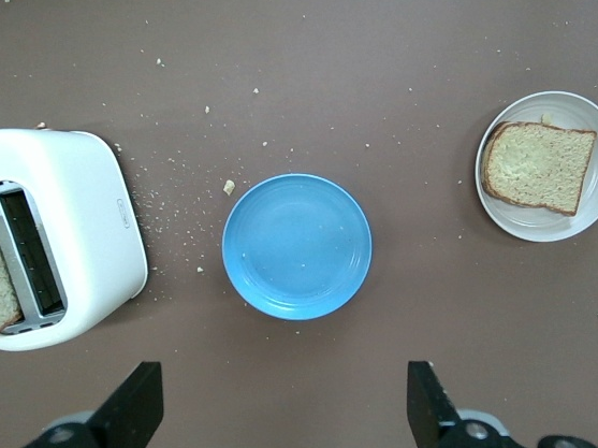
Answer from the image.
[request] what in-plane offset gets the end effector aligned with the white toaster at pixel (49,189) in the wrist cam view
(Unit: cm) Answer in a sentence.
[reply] The planar move that aligns the end effector with the white toaster is 24.4 cm left and 6.4 cm up.
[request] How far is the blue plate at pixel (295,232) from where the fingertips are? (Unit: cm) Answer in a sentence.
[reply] From the end effector fingertips to the blue plate it is 40.3 cm.
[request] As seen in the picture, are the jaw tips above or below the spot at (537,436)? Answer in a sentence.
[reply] The jaw tips appear above the spot at (537,436) in the picture.
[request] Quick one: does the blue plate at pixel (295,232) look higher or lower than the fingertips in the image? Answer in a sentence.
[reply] The blue plate at pixel (295,232) is higher in the image.
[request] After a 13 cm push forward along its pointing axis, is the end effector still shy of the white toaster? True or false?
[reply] true
